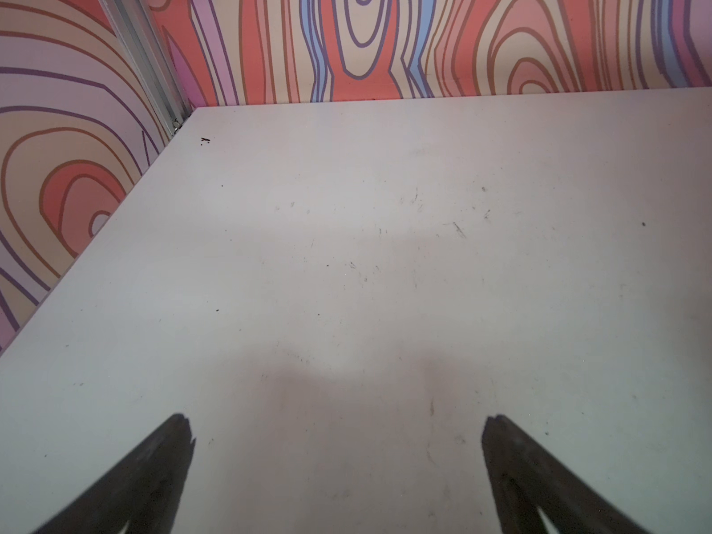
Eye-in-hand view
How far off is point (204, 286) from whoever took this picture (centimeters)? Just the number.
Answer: 21.0
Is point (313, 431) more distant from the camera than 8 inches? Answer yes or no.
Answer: No
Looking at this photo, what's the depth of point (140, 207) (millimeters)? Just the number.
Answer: 263
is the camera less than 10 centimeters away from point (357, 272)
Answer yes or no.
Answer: No
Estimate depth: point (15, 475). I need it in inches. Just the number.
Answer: 5.6
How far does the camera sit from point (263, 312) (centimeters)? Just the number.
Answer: 19.6
